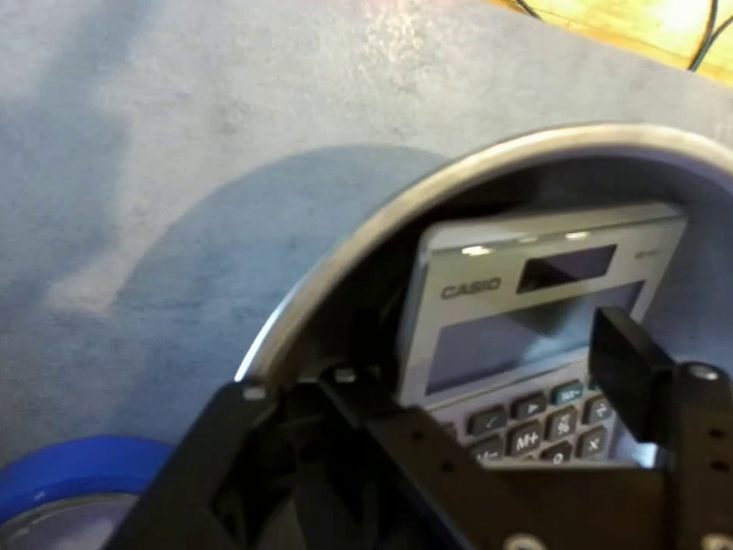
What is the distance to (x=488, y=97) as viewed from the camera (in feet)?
0.655

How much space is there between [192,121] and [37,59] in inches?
1.66

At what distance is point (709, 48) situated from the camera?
3.448ft

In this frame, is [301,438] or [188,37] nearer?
[301,438]

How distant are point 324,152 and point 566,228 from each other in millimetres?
84

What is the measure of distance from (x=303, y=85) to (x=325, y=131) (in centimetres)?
1.6

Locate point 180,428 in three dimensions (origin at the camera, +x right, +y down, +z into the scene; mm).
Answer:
(-66, 55, 202)

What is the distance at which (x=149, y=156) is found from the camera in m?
0.172

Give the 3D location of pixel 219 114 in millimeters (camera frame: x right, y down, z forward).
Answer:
(-45, -49, 174)

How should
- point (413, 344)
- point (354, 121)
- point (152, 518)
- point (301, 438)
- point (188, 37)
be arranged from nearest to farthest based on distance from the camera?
point (152, 518) < point (301, 438) < point (413, 344) < point (188, 37) < point (354, 121)

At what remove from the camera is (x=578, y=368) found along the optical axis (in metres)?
0.178

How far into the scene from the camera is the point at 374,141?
0.191 m

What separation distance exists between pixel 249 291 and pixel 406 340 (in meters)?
0.074

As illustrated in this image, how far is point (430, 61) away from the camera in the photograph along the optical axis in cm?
18.9

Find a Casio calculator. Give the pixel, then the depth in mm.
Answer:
(515, 351), 161 mm

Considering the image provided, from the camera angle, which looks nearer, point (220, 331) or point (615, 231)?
point (615, 231)

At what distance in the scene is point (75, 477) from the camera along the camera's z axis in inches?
6.89

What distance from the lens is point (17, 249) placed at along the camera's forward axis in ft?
0.553
